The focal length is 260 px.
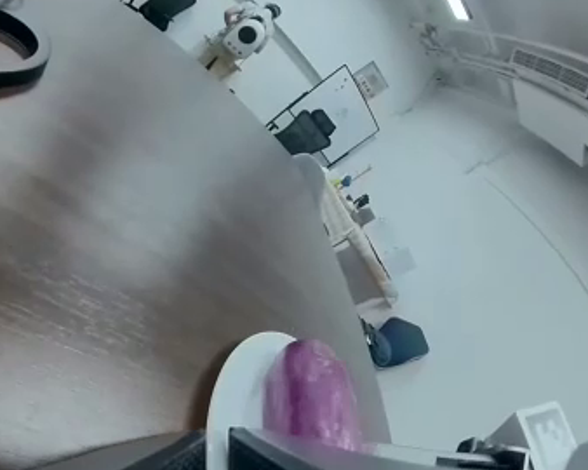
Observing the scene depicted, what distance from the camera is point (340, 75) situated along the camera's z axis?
3232mm

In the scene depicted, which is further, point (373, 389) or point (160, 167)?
point (373, 389)

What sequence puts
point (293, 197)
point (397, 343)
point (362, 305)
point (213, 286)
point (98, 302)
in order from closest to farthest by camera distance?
point (98, 302), point (213, 286), point (293, 197), point (397, 343), point (362, 305)

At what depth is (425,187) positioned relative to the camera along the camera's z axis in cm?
300.8

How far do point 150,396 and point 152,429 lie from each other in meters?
0.013

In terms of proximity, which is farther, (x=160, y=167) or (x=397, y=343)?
(x=397, y=343)

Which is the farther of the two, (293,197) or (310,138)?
(310,138)

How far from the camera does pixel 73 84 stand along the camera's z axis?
0.157 metres

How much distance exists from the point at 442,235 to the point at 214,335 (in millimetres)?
2817

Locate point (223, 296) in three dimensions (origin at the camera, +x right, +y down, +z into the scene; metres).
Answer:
(-0.044, 0.038, 0.159)

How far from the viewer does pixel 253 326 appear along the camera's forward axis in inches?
6.60

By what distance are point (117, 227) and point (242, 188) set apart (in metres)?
0.202

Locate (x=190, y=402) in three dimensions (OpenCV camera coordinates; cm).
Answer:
(-4.2, 7.2, 9.2)

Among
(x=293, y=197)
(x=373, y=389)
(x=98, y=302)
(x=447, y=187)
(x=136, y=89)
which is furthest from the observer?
(x=447, y=187)

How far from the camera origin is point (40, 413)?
0.136ft

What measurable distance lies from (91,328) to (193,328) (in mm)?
55

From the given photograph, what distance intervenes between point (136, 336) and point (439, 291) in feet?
8.338

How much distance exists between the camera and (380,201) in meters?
3.217

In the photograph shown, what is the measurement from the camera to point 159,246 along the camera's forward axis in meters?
0.135

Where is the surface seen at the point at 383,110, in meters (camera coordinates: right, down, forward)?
(1.338, -1.817, 3.953)

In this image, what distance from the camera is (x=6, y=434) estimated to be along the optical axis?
0.029 m

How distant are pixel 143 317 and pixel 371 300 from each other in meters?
2.589

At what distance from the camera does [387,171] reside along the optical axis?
11.336 feet
